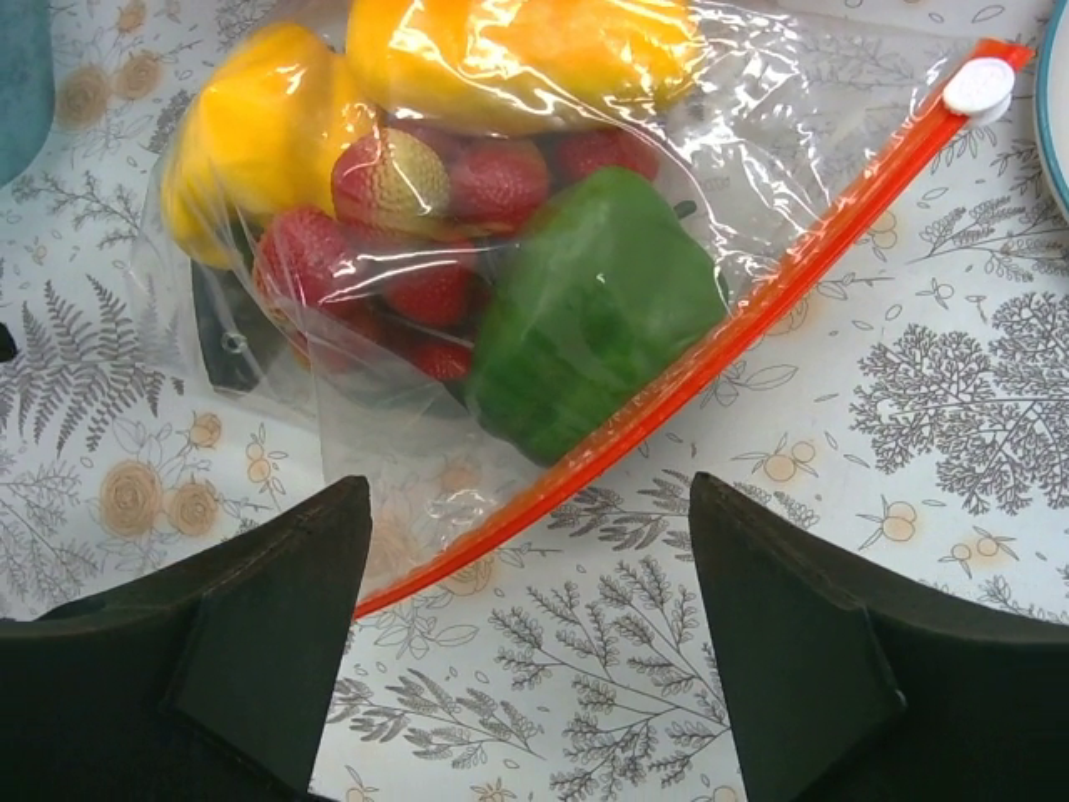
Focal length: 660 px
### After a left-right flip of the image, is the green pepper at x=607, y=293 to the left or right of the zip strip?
right

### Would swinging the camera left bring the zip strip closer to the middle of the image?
no

